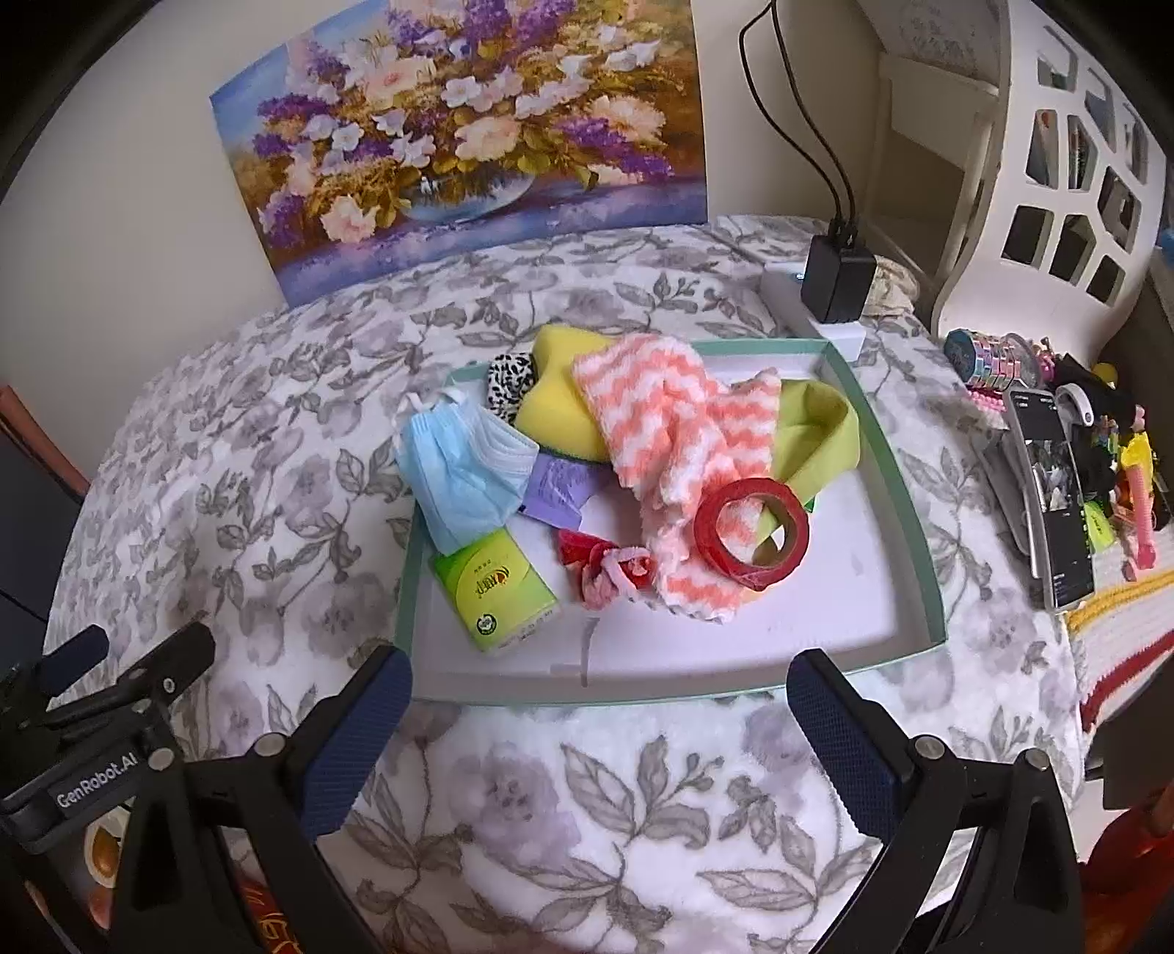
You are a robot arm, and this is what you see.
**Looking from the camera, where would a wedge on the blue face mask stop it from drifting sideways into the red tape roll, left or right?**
right

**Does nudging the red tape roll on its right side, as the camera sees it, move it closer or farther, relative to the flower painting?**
closer

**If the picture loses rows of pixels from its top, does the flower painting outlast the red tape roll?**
no

